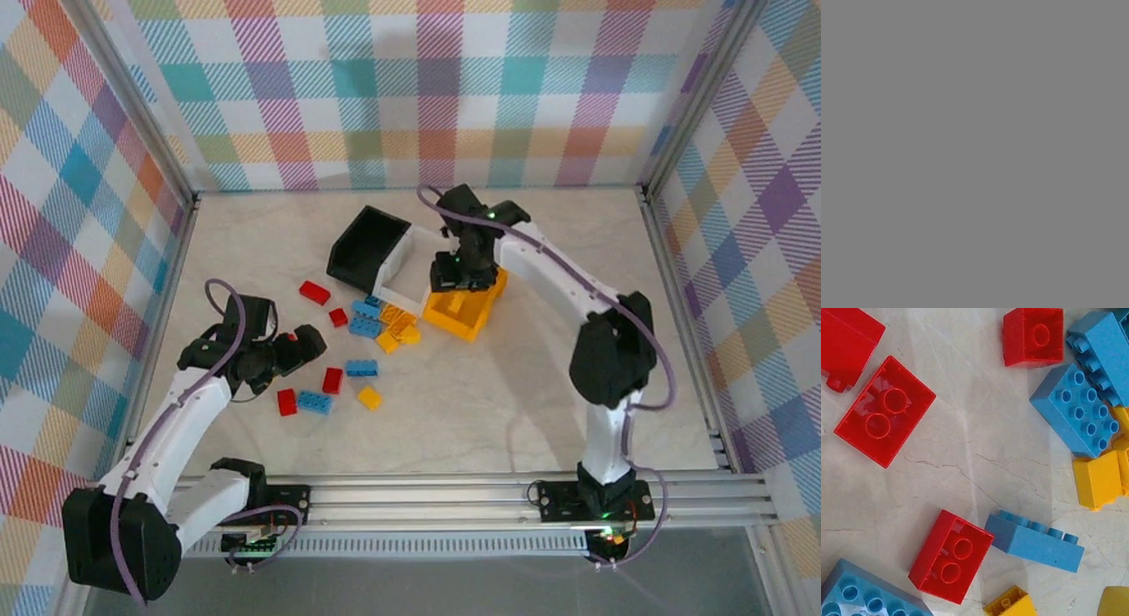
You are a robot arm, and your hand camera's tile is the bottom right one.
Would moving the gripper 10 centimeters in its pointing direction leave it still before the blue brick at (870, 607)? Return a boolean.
false

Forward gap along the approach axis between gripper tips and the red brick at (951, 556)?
3.3 inches

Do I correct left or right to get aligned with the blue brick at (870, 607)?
left

